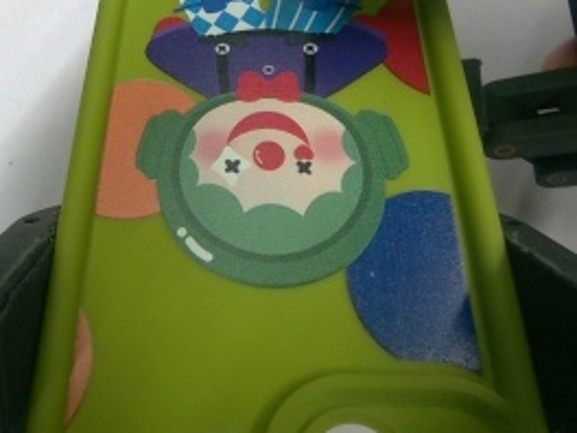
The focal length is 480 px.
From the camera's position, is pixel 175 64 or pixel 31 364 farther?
pixel 175 64

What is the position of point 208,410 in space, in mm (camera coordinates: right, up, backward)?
(-11, -26, -64)

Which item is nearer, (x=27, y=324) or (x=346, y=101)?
(x=27, y=324)

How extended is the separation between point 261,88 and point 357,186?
0.96 inches

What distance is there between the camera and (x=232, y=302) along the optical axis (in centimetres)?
7.0

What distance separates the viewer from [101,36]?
8.5 centimetres

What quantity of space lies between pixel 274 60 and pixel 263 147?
1.8 cm

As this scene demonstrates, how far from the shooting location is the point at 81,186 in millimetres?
73

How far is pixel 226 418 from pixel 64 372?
0.02 meters

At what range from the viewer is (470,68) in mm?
128

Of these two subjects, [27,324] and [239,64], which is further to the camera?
[239,64]

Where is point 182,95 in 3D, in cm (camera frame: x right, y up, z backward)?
(-1.9, 2.2, -8.2)

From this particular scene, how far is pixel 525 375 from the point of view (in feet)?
0.23

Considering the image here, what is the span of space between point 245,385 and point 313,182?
3.3 centimetres

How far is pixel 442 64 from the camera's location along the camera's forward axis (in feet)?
0.29

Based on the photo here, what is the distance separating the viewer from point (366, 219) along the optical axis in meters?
0.08

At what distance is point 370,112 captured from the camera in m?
0.08
